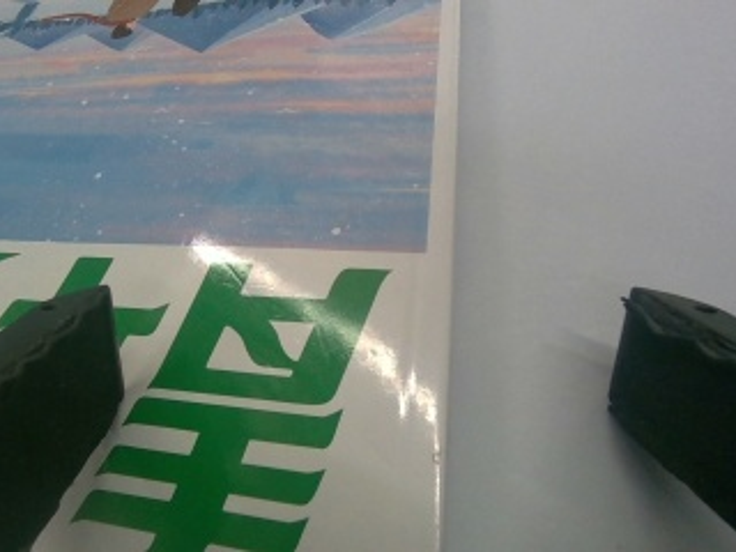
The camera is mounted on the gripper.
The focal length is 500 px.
Query: Which object has the greater depth, point (491, 458) or point (307, 106)?
Result: Point (307, 106).
Query: Need the camera-distance difference: point (527, 56) minus point (527, 210).
Result: 2.8 cm.
Query: So how far away from us is the book @ (215, 196) in this picture?
Result: 11.5 cm.
Query: Estimate the distance between the camera and point (631, 238).
Result: 11.8 cm.
Query: What is the distance between the book @ (215, 196) and point (307, 106), measured point to point?
Result: 3.4 cm.
Query: distance between point (491, 458) and point (527, 56)?
Result: 11.6 cm.
Query: Camera-to-point (265, 242) range?
Result: 10.7 cm.
Query: What distance is point (721, 134) from the camera at?
Result: 12.9 cm.
